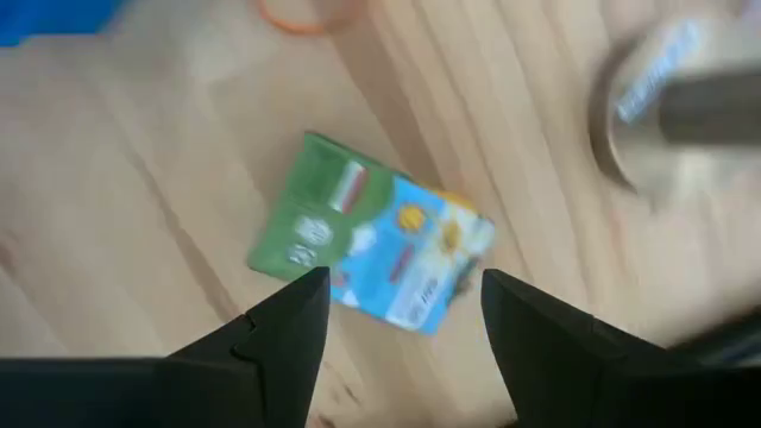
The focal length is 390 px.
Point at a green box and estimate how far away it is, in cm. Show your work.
Location: (371, 247)
Edge pixels: (277, 197), (467, 284)
Size in pixels = √((467 − 277)² + (284 − 197)²) = 209 px
Real size ≈ 10.6 cm
Depth = focal length × real size / size in pixels = 390 × 10.6 / 209 = 19.8 cm
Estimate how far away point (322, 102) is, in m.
0.201
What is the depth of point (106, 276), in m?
0.208
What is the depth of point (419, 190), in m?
0.187
